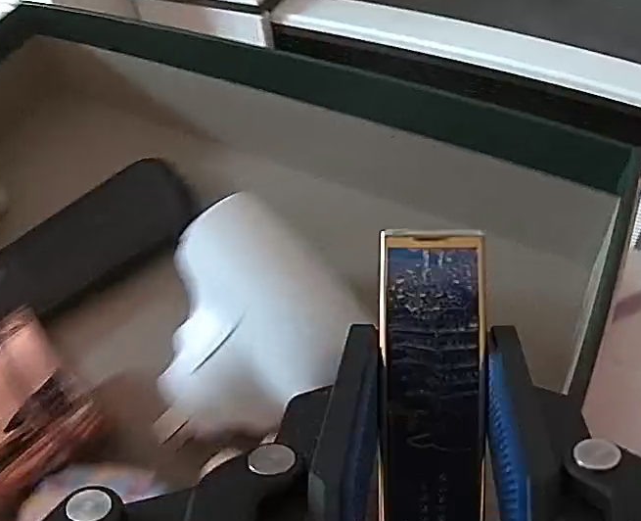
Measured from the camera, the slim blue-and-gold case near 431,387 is 11 cm away.
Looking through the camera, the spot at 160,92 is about 24 cm away.
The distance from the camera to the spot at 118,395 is 18 cm.
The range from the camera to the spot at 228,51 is 20 cm.
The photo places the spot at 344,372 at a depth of 10 cm.
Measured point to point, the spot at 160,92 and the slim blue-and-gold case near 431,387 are 18 cm apart.
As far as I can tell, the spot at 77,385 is 15 cm from the camera.
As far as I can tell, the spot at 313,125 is 21 cm from the camera.
